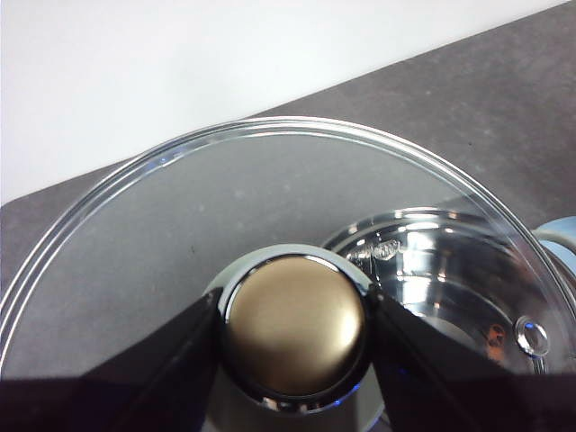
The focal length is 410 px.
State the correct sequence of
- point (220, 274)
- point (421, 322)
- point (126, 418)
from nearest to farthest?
point (126, 418)
point (421, 322)
point (220, 274)

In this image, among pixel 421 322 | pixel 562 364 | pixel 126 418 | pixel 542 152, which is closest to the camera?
pixel 126 418

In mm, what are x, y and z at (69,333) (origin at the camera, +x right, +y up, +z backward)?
(-299, -156, -547)

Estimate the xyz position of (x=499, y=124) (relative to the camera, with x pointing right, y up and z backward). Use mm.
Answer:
(326, 147, -656)

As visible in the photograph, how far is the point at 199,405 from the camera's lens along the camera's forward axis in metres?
0.102

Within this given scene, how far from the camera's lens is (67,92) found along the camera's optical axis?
633 mm

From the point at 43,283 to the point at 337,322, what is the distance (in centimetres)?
11.9

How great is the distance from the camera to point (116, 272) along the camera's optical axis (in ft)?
1.738

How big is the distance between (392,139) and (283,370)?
0.124m

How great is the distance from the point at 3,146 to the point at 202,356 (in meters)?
0.721

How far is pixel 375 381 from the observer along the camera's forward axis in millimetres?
118

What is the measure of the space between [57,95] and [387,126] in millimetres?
532

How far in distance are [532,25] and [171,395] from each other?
3.234ft

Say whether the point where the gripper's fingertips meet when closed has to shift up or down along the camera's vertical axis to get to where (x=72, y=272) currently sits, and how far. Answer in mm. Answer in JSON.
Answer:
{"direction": "down", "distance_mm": 48}

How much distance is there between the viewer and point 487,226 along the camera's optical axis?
18.2 centimetres

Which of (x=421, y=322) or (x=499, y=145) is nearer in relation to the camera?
(x=421, y=322)

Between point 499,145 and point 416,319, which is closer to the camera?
point 416,319

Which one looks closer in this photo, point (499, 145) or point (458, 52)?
point (499, 145)

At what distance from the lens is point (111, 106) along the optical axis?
2.205 ft

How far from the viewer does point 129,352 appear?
3.50 inches

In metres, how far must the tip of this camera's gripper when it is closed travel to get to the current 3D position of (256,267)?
0.026

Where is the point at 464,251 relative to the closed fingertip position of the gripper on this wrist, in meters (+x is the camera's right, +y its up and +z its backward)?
(0.077, 0.011, -0.053)

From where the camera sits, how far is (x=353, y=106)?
2.506 ft

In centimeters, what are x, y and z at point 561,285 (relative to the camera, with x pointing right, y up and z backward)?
(10.7, -2.8, -16.5)

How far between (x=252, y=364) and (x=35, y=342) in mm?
560

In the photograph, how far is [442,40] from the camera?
81.8cm

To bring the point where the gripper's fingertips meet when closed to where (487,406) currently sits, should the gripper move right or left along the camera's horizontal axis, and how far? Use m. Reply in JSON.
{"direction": "right", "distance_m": 0.029}
